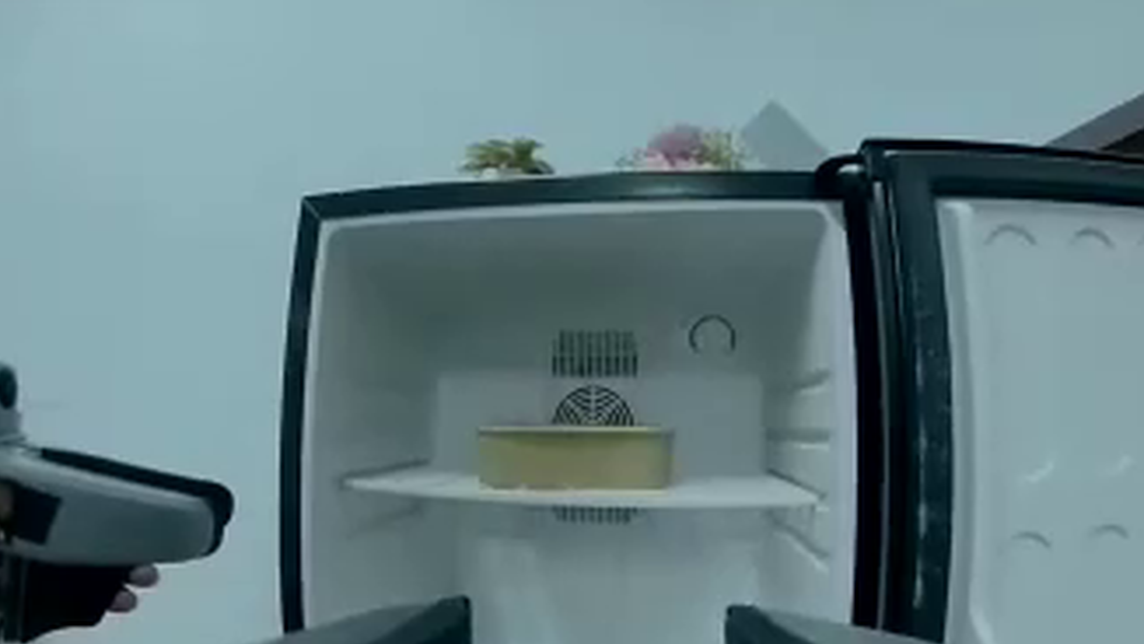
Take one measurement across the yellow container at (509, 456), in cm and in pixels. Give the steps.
Real size ≈ 14.7 cm
Edge pixels: (481, 458), (673, 458)
Apparent size = 673 - 481 = 192 px
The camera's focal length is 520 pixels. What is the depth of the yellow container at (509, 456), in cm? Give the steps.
Distance = focal length * real size / apparent size = 520 * 14.7 / 192 = 39.8 cm
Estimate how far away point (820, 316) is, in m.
0.34
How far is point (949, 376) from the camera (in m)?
0.25
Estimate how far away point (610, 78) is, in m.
0.93
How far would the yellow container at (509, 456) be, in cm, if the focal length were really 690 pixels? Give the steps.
Distance = focal length * real size / apparent size = 690 * 14.7 / 192 = 52.8 cm
